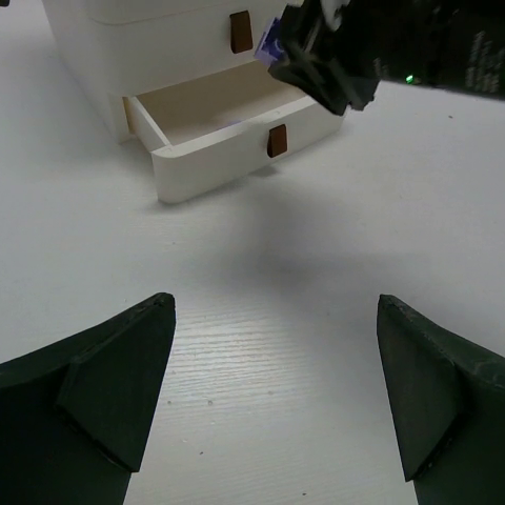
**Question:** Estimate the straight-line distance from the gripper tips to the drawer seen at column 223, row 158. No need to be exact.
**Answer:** 31 cm

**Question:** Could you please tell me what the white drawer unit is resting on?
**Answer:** A white surface

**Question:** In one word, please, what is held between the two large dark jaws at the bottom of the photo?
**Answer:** Nothing

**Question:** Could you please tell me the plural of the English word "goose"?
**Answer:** Geese

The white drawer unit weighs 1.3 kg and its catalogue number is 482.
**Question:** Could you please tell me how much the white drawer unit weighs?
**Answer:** 1.3 kg

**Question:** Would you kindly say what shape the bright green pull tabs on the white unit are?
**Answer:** The pull tabs are brown rather than green, and they are roughly rectangular.

